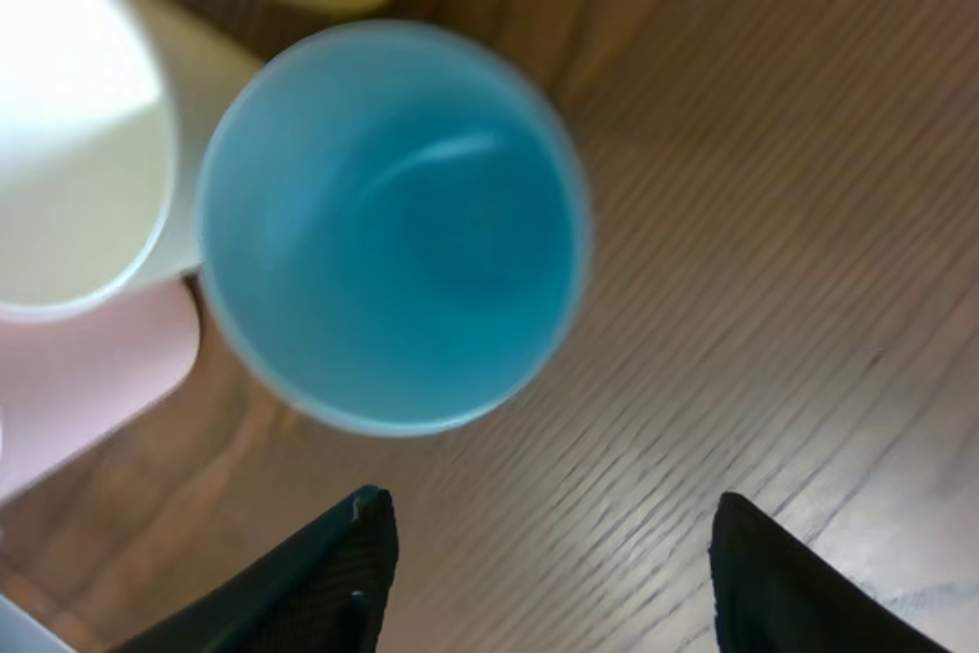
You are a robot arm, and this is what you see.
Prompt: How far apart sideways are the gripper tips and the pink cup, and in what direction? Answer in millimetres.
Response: Left by 124 mm

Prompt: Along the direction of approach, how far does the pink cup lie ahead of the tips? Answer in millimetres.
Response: 61 mm

